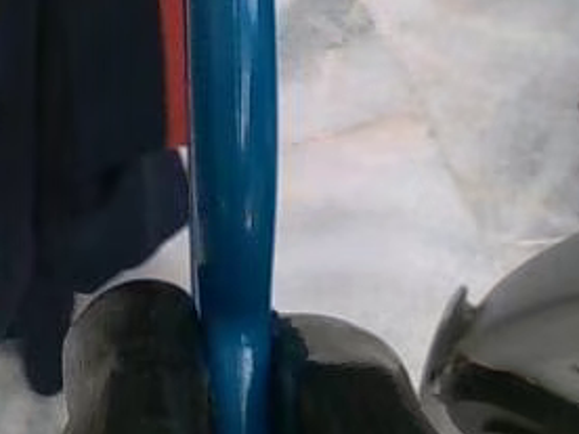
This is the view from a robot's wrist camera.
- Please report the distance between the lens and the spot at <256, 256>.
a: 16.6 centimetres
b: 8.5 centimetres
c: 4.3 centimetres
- b: 8.5 centimetres
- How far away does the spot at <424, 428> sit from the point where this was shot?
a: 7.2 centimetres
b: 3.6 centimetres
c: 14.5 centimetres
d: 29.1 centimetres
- a: 7.2 centimetres
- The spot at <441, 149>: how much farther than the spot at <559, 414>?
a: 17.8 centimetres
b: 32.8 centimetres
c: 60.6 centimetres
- c: 60.6 centimetres
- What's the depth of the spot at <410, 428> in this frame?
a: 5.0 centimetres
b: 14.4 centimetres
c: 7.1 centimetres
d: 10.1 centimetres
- c: 7.1 centimetres
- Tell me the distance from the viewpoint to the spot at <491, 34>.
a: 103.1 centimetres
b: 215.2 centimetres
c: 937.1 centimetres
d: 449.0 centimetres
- a: 103.1 centimetres
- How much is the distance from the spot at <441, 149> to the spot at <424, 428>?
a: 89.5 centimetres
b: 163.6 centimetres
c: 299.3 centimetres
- a: 89.5 centimetres
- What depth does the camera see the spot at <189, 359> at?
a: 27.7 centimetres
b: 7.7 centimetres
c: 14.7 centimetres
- b: 7.7 centimetres
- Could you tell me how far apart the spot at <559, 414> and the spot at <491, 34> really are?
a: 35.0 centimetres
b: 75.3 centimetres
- b: 75.3 centimetres
